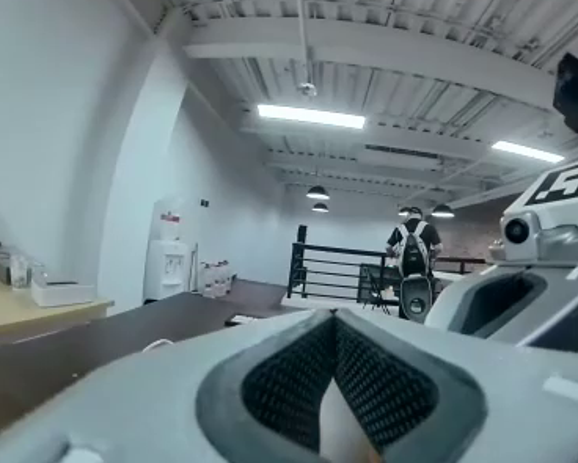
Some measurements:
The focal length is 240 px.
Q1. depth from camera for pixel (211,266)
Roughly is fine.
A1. About 365 cm.

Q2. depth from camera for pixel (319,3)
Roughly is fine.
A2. About 142 cm.

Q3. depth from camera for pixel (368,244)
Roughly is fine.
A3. About 518 cm.

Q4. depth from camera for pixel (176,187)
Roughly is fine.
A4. About 275 cm.

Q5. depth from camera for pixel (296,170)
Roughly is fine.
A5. About 538 cm.

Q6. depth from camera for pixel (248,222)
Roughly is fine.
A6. About 518 cm.

